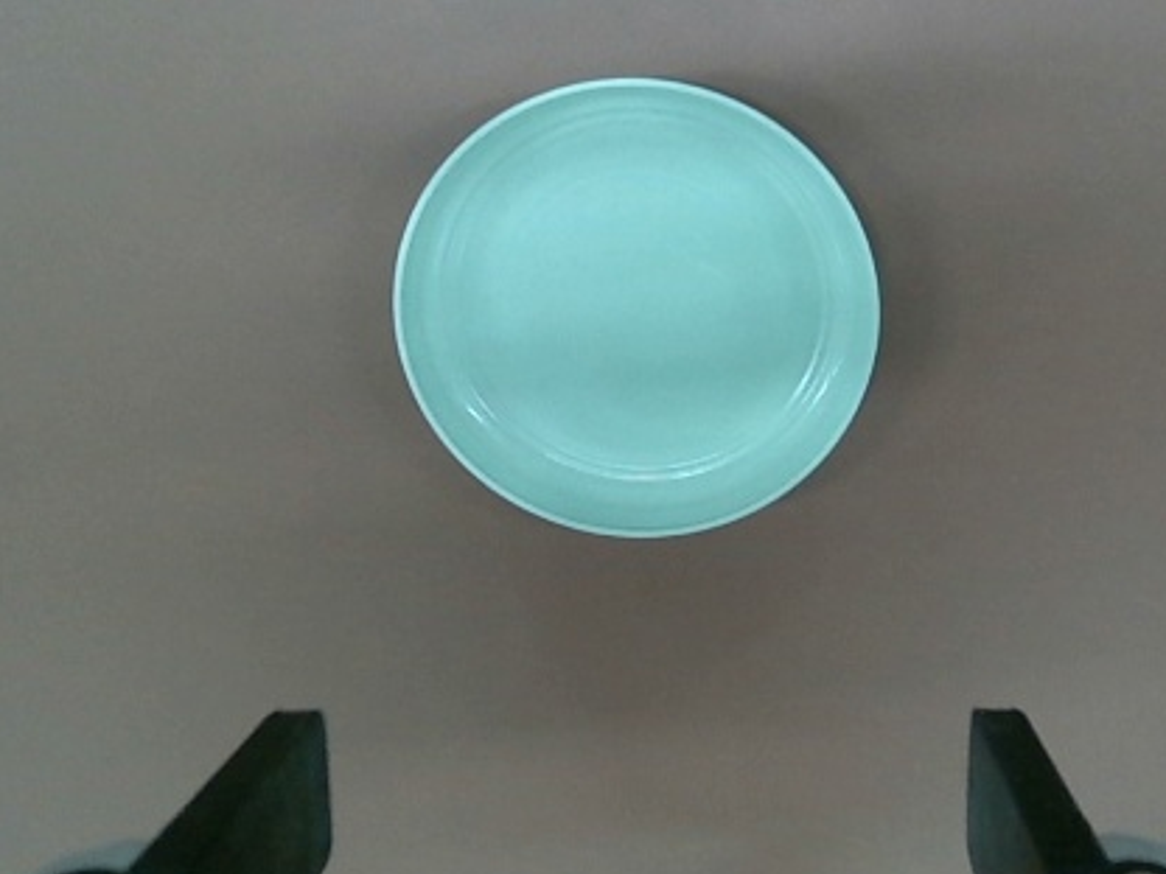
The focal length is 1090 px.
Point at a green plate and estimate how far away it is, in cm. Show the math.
Pixel: (640, 289)
Opposite edges: (468, 140), (803, 474)
Size in the image = √((803 - 468)² + (474 - 140)²) = 473 px
True size ≈ 19.5 cm
Depth = focal length · true size / size in the image = 1090 · 19.5 / 473 = 44.9 cm
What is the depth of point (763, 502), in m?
0.466
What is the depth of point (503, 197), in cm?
44.4
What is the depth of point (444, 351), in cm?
45.8
